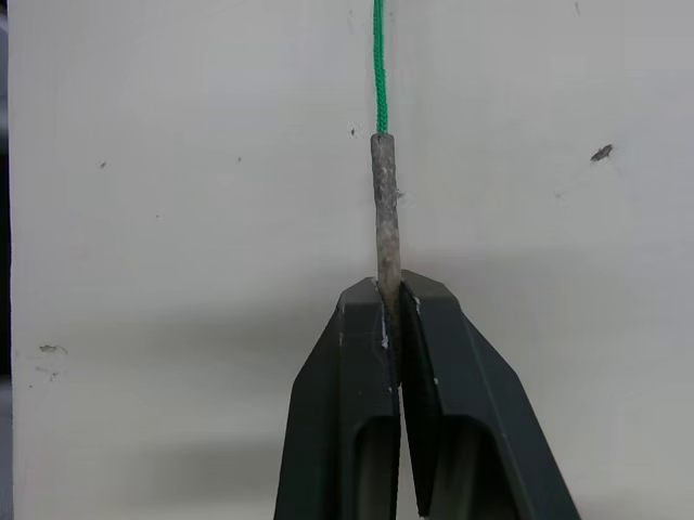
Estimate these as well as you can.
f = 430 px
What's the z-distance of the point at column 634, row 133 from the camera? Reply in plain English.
Measured from the camera, the point at column 634, row 133 is 119 mm away.
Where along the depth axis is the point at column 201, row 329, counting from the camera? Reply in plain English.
The distance from the camera to the point at column 201, row 329 comes out to 109 mm.
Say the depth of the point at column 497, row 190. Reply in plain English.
From the viewpoint of this photo, the point at column 497, row 190 is 115 mm away.
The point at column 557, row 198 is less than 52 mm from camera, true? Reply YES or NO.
NO
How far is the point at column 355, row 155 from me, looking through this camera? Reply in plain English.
Along the camera's viewing axis, the point at column 355, row 155 is 114 mm out.
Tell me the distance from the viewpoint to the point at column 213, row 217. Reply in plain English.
Relative to the camera, the point at column 213, row 217 sits at a depth of 113 mm.
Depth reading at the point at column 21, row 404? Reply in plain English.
The camera sees the point at column 21, row 404 at a depth of 106 mm.
